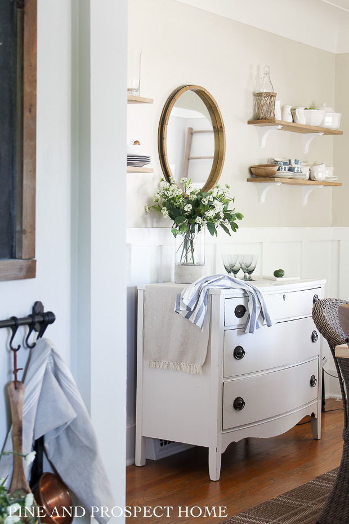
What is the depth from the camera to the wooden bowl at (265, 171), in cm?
368.4
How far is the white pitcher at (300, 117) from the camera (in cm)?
398.2
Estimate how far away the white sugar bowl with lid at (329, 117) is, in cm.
419.1
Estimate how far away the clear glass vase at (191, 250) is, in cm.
310.5
